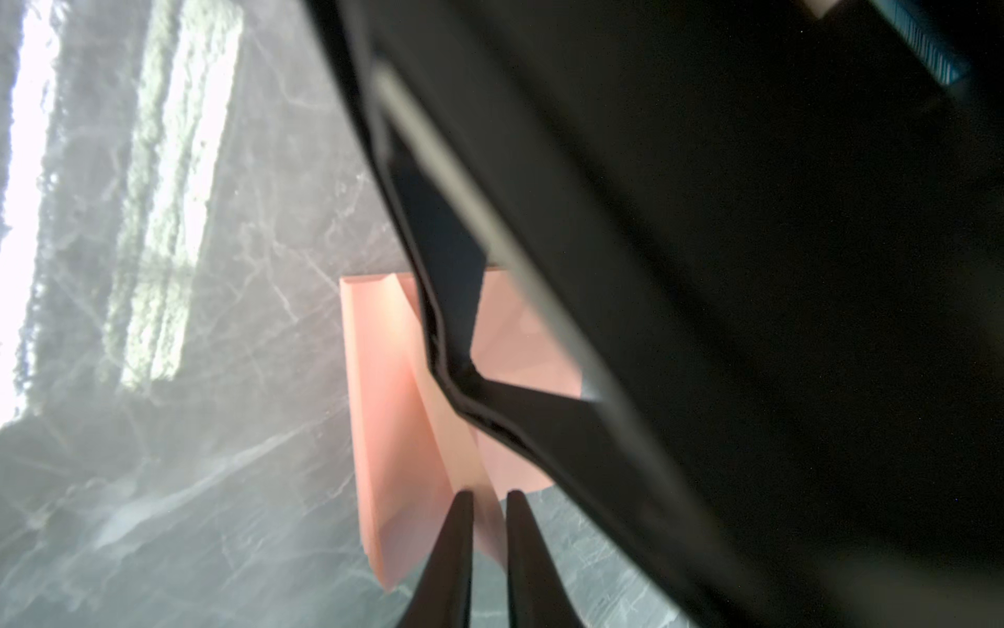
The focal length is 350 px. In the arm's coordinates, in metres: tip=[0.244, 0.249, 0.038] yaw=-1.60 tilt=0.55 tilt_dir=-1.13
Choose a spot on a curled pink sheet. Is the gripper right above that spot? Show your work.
Curled pink sheet: pixel (406, 495)
Spot straight below the gripper: (493, 507)
Error right in the image ~ -0.019 m
Error up in the image ~ -0.002 m
Image right, in the arm's axes = (cos(yaw), sin(yaw)) = (cos(-1.60), sin(-1.60)) = (-0.029, -1.000)
Image up, in the arm's axes = (-sin(yaw), cos(yaw)) = (1.000, -0.029)
Move = error right * image right + error up * image up = -0.019 * (-0.029, -1.000) + (-0.002) * (1.000, -0.029) = (-0.001, 0.019) m
Target = tip + move = (0.244, 0.249) + (-0.001, 0.019) = (0.243, 0.268) m
Distance to move = sqrt((-0.001)**2 + 0.019**2) = 0.019 m
Lined up (within 0.02 m)? 0.019 < 0.02, so yes
